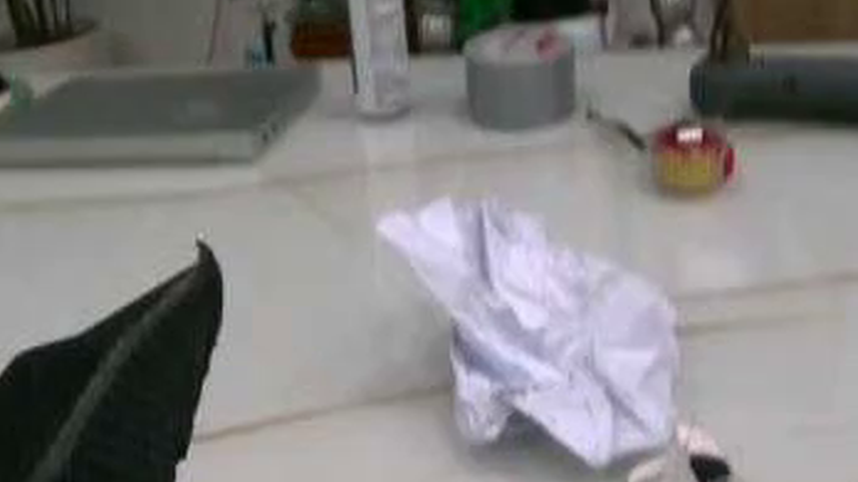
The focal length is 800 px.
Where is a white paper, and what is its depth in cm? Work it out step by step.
Location: (564, 339)
Edges: (453, 360), (645, 281)
Apparent size = sqrt((645 - 453)^2 + (360 - 281)^2) = 208 px
Physical size: about 11.4 cm
Depth = focal length * physical size / apparent size = 800 * 11.4 / 208 = 43.8 cm
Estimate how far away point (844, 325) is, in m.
0.46
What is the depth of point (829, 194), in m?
0.59
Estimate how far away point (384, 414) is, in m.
0.44
